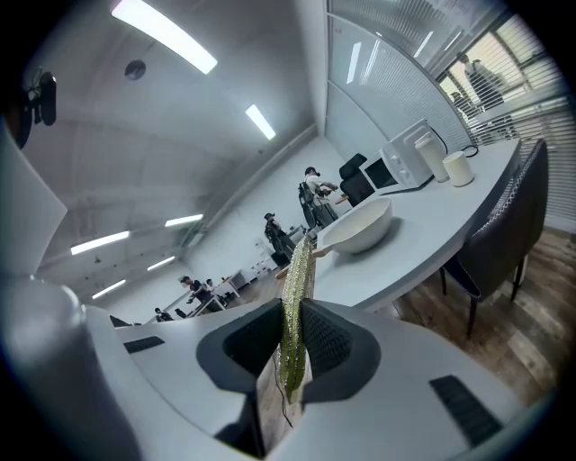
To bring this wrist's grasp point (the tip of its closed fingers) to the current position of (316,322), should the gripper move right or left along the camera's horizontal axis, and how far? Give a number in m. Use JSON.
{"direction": "right", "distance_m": 0.023}

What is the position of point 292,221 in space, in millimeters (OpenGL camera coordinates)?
(-11, 305, -4379)

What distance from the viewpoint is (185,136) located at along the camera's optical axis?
2.057 metres

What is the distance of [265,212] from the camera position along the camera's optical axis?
455.4cm

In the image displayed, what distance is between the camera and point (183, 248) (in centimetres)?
468.9

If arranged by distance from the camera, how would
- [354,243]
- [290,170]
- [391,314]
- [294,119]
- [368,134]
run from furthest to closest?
[290,170] → [294,119] → [368,134] → [391,314] → [354,243]

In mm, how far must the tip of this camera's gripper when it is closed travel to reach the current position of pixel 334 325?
50

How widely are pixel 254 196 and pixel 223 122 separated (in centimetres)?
249.6

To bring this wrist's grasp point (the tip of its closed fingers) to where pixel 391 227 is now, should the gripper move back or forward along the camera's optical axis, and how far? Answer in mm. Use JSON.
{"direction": "forward", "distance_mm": 335}

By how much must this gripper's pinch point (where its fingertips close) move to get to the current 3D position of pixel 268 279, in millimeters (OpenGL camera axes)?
(-734, -1451, -4006)

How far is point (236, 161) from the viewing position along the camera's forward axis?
383.4 cm

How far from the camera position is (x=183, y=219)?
311.6 centimetres

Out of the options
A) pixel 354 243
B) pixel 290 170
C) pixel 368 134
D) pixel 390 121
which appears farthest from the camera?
pixel 290 170

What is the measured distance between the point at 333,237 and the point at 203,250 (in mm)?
6311

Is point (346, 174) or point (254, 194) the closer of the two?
point (346, 174)

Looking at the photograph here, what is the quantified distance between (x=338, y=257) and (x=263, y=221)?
426.2 cm

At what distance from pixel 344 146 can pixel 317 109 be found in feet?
3.637

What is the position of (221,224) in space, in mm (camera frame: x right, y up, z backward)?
(-2752, 265, -4996)

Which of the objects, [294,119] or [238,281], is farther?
[238,281]

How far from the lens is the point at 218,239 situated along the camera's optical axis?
5116mm

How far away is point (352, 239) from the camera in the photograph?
0.399 metres

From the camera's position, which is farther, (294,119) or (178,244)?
(178,244)

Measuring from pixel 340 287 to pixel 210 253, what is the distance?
618.4 cm

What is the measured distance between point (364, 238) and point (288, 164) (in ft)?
14.331

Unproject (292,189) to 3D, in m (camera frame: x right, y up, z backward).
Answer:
(0.018, 1.329, -4.231)

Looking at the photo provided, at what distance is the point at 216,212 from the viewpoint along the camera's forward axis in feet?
14.255

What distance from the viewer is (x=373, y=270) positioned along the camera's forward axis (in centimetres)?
33.0
